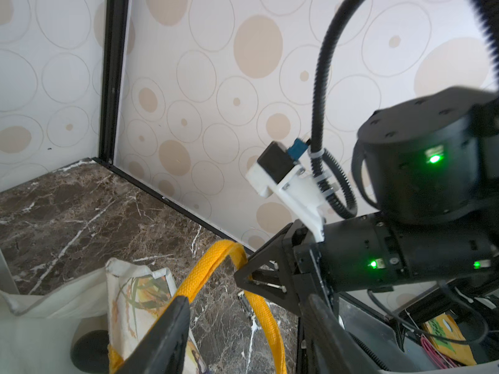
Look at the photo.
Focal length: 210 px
<question>Quick sanity check: is the yellow strap seen at x=208, y=259 closer than 0.07 m to the end effector tips? Answer yes or no.</question>
<answer>No</answer>
